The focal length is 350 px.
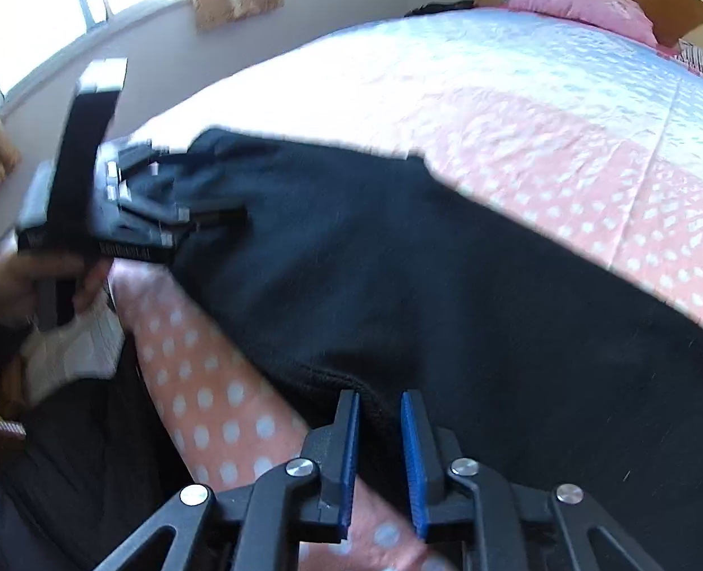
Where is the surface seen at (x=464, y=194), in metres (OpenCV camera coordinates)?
(0.073, -0.060, 0.213)

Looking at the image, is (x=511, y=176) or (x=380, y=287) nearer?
(x=380, y=287)

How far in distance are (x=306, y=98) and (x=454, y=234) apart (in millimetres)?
331

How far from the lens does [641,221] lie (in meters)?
0.183

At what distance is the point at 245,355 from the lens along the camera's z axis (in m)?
0.177

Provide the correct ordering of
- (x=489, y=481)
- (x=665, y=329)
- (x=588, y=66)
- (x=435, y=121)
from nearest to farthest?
1. (x=489, y=481)
2. (x=665, y=329)
3. (x=435, y=121)
4. (x=588, y=66)

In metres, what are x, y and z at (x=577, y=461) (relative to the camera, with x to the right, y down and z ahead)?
(0.090, 0.070, 0.104)

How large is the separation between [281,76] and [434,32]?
0.388 metres

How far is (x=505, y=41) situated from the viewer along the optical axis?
538mm

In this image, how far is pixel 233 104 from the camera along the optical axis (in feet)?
1.505

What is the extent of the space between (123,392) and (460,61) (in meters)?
0.582

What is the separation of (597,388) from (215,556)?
0.154 meters

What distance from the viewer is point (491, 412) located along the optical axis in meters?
0.127

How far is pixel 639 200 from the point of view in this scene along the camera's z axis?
0.642 ft

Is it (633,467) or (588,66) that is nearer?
(633,467)

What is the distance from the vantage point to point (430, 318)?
158 millimetres

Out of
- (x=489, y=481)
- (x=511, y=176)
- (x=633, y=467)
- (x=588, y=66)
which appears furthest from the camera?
(x=588, y=66)

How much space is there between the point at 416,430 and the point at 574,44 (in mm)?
945

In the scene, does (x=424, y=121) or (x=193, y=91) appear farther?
(x=193, y=91)

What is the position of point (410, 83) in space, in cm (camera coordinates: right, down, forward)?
(7.1, -26.4, 39.0)

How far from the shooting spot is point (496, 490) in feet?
0.206

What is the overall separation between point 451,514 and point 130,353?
0.223m

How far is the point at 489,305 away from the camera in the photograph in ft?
0.511
